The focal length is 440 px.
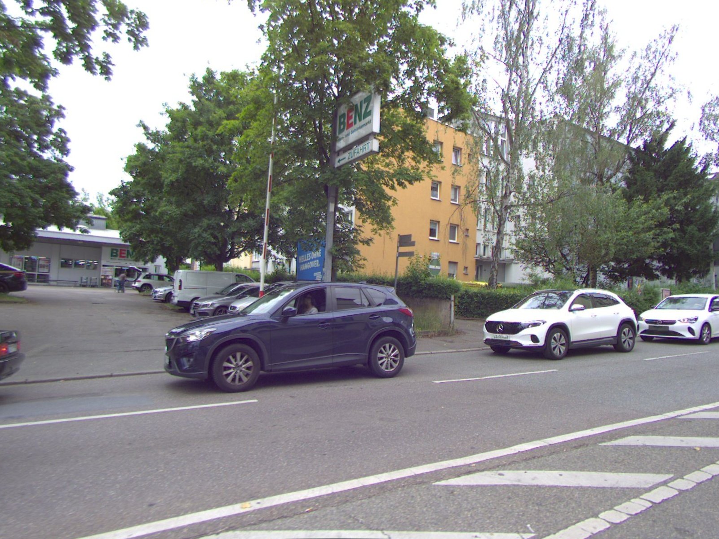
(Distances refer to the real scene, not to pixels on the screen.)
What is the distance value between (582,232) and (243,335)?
1838cm

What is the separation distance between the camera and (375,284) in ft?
58.6

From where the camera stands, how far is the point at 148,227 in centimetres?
2333

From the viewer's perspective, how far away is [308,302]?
7.78 metres

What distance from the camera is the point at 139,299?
79.2 ft

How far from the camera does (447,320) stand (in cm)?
1436

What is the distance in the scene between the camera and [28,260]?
43397 millimetres

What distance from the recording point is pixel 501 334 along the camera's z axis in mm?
10617

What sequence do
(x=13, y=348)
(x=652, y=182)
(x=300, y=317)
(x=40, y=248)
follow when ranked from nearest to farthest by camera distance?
(x=13, y=348) → (x=300, y=317) → (x=652, y=182) → (x=40, y=248)

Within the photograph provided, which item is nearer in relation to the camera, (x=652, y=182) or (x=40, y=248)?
(x=652, y=182)

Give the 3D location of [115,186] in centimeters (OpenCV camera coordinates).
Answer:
(-1208, -393, 2139)

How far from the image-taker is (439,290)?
14709mm

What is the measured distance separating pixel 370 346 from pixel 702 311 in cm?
1165

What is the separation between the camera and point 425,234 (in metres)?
31.2

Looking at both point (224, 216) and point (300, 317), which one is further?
point (224, 216)

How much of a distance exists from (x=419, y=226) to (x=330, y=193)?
1863 cm

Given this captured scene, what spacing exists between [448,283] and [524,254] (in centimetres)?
1536

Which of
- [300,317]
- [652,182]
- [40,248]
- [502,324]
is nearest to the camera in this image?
[300,317]

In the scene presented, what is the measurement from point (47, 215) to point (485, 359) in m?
19.9

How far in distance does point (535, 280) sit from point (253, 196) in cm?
1312

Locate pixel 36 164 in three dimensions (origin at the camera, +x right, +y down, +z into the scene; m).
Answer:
(-14.10, -4.42, 18.74)

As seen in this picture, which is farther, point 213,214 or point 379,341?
point 213,214

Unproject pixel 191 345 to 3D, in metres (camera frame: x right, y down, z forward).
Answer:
(-2.53, 1.09, 6.55)
